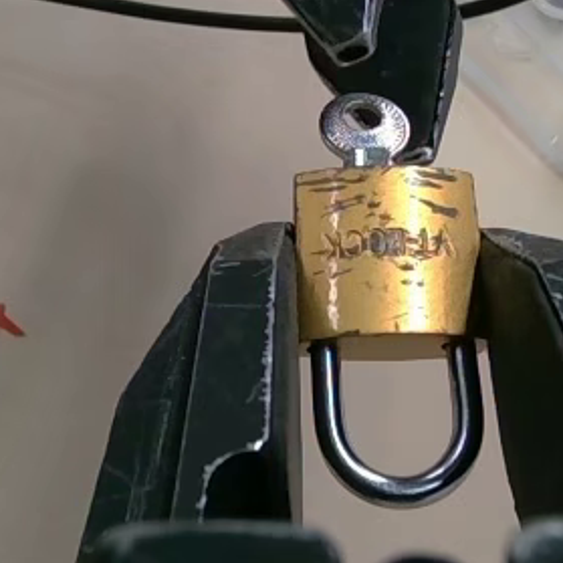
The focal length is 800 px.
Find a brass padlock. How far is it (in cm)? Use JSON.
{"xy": [388, 235], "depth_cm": 9.6}
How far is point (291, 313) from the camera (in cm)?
8.8
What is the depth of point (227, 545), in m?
0.057
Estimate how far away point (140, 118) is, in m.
0.331
